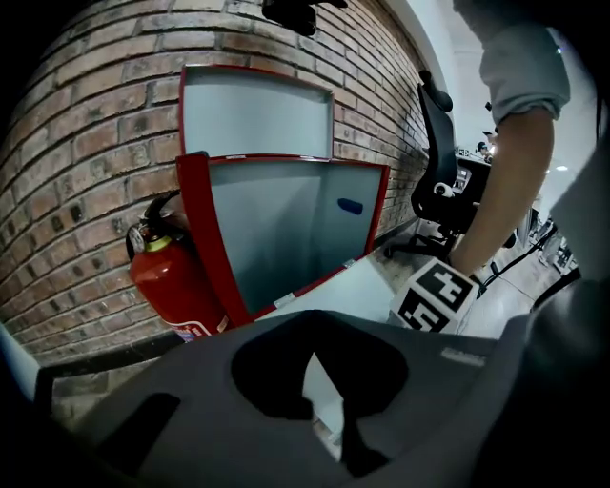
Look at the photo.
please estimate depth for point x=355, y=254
About 39.7 cm from the camera.
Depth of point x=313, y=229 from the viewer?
Close to 45.0 cm.
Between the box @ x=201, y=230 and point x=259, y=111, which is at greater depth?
Point x=259, y=111 is the farther one.
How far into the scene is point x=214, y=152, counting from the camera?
I'd estimate 21.3 cm.
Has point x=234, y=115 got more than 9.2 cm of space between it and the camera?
yes
